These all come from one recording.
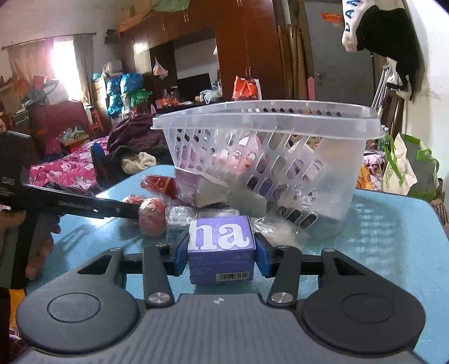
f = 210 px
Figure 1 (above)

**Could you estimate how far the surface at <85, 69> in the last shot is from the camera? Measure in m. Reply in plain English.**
2.62 m.

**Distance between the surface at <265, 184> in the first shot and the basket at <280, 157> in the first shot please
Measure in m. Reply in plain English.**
That's roughly 0.03 m.

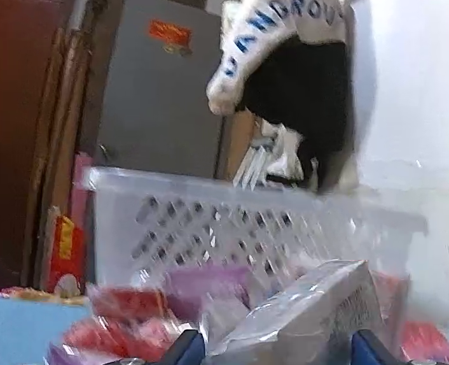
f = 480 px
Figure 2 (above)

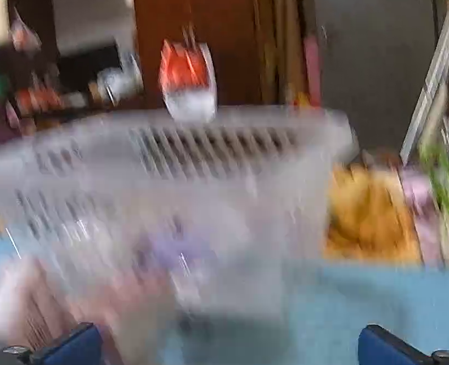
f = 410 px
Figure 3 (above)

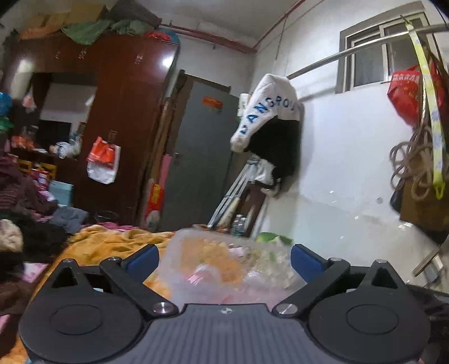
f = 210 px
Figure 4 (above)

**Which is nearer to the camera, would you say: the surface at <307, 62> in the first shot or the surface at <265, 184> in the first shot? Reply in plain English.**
The nearer one is the surface at <265, 184> in the first shot.

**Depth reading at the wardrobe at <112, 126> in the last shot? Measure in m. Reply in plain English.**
1.94 m.

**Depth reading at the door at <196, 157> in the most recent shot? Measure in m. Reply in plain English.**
It's about 2.59 m away.

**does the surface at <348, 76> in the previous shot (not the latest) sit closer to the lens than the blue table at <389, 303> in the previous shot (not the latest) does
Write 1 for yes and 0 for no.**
0

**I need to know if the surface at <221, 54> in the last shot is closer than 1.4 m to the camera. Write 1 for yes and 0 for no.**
0

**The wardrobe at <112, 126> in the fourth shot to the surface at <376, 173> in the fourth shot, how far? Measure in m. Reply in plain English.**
About 2.34 m.

